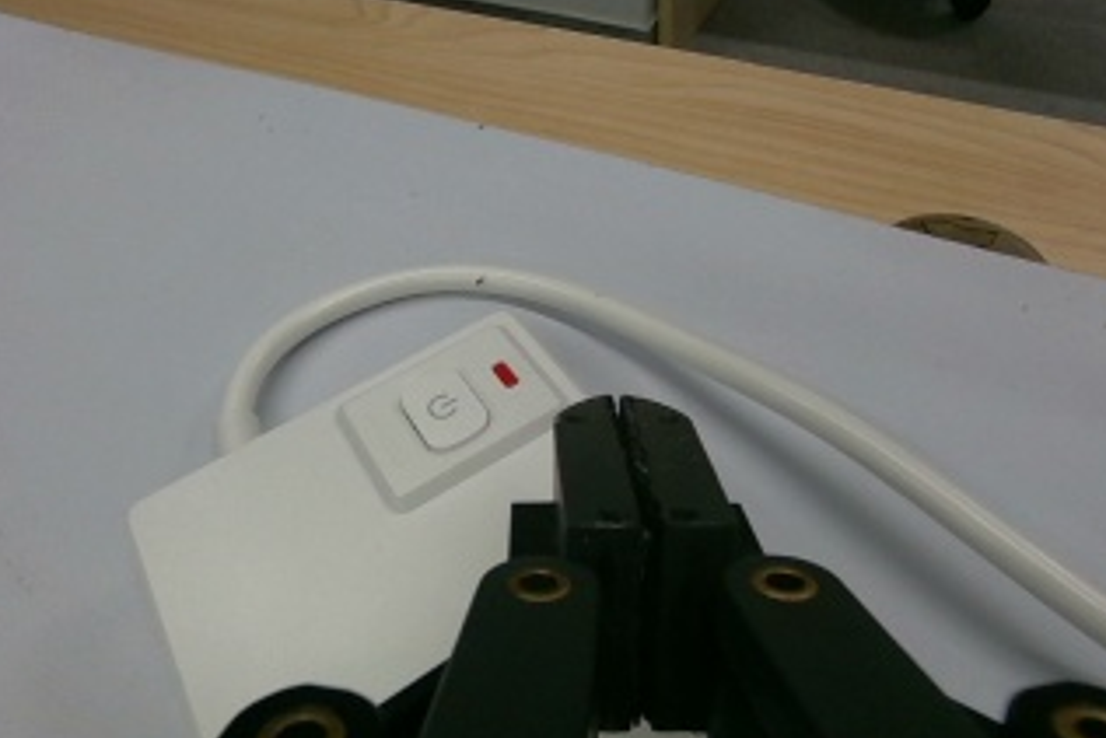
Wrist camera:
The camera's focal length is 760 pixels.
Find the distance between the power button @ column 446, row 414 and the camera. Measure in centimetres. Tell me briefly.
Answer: That's 14 cm.
